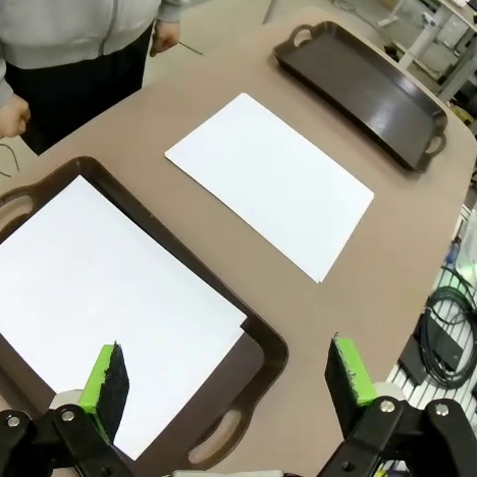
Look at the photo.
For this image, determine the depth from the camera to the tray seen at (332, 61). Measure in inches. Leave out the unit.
29.0
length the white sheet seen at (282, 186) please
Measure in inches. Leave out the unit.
11.7
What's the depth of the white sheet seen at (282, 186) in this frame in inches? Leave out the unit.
22.3
